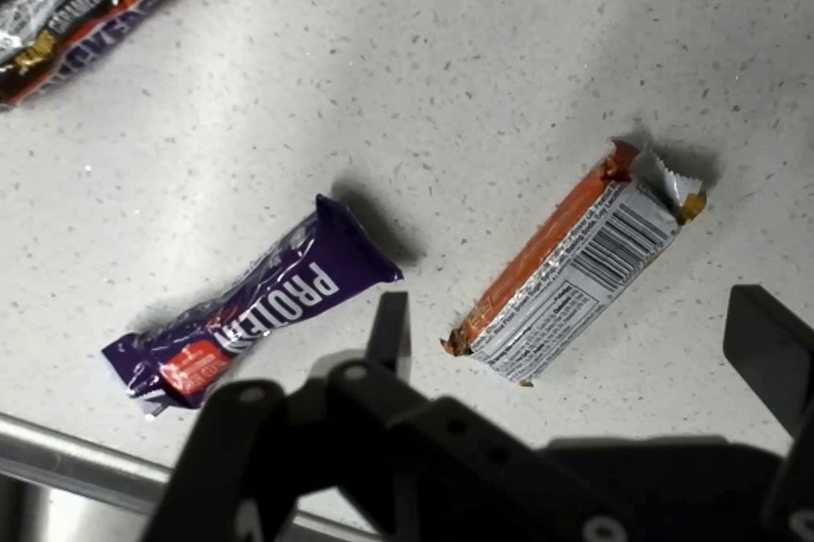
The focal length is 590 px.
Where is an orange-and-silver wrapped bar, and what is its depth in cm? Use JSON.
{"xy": [574, 268], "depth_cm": 23.0}
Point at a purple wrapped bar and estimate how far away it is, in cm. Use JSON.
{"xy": [259, 309], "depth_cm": 24.2}
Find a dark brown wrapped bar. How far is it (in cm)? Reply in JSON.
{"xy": [57, 34], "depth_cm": 20.1}
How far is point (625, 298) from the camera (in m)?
0.264
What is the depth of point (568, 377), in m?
0.282
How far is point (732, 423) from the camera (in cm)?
28.9
